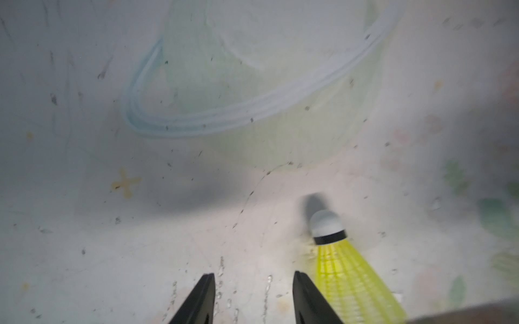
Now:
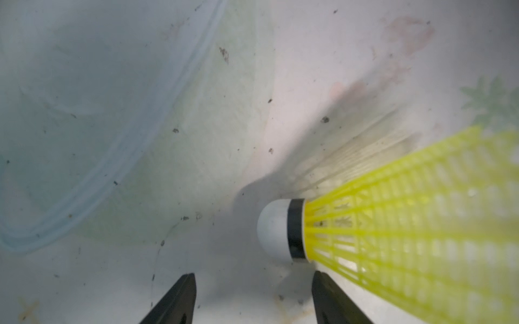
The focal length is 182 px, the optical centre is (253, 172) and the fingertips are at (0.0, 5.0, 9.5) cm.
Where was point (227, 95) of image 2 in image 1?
[344, 105]
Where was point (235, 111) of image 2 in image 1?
[345, 116]
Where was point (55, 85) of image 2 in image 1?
[237, 36]
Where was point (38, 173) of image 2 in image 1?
[192, 84]
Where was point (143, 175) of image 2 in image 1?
[274, 124]
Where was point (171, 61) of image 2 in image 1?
[321, 68]
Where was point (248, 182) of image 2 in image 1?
[337, 159]
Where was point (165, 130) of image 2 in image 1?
[300, 104]
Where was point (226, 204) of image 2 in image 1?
[319, 166]
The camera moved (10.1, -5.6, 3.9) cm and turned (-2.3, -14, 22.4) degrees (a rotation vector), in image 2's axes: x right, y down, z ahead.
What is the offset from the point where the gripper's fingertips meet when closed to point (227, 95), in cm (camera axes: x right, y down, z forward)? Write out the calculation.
Match in image 1: (344, 105)
Lens distortion: small
Without the rotation = (344, 105) rotated by (2.3, 14, -22.4) degrees = (367, 41)
Disparity in x = 367 - 227 = 140 px
Pixels from centre = 367 - 253 = 114 px
Depth = (focal length · move right - pixels from centre · move ahead) / disparity = (182 · 10.1 - 114 · 3.9) / 140 = (1838.2 - 444.6) / 140 = 1393.6 / 140 = 10.0 cm
Right of the camera ≈ -1.4 cm
Down from the camera ≈ -4.0 cm
From the fingertips = (right, down, depth) - fingertips = (-1.4, -4.0, 10.0) - (0.0, 5.0, 9.5) = (-1.4, -9.0, 0.5) cm
Between the fingers? no
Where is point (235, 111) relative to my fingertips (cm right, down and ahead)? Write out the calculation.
Match in image 1: (345, 116)
Lens distortion: small
Without the rotation = (345, 116) rotated by (2.3, 14, -22.4) degrees = (374, 52)
Disparity in x = 374 - 235 = 139 px
Pixels from centre = 374 - 253 = 121 px
Depth = (focal length · move right - pixels from centre · move ahead) / disparity = (182 · 10.1 - 121 · 3.9) / 139 = (1838.2 - 471.9) / 139 = 1366.3 / 139 = 9.8 cm
Right of the camera ≈ -1.0 cm
Down from the camera ≈ -3.1 cm
From the fingertips = (right, down, depth) - fingertips = (-1.0, -3.1, 9.8) - (0.0, 5.0, 9.5) = (-1.0, -8.1, 0.3) cm
Between the fingers? no
